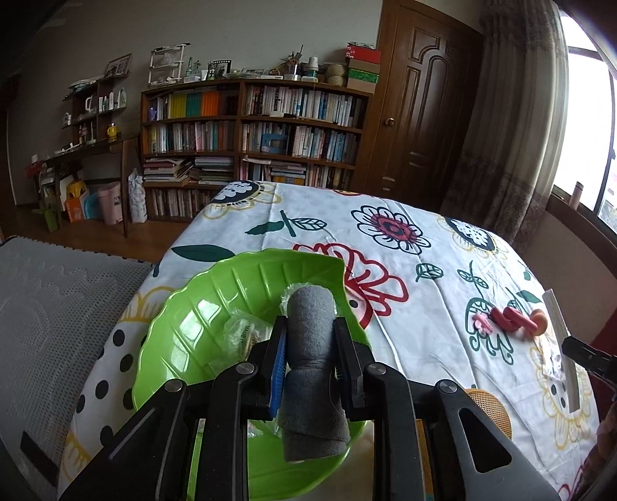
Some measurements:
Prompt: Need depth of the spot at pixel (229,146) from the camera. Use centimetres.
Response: 142.0cm

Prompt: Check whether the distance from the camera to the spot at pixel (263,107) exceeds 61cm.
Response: yes

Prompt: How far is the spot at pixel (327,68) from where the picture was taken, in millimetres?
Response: 1183mm

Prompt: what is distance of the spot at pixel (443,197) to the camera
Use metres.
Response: 1.650m

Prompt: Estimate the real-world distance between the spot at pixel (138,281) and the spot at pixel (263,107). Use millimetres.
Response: 1275mm

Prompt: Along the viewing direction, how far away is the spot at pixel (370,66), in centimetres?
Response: 108.0cm

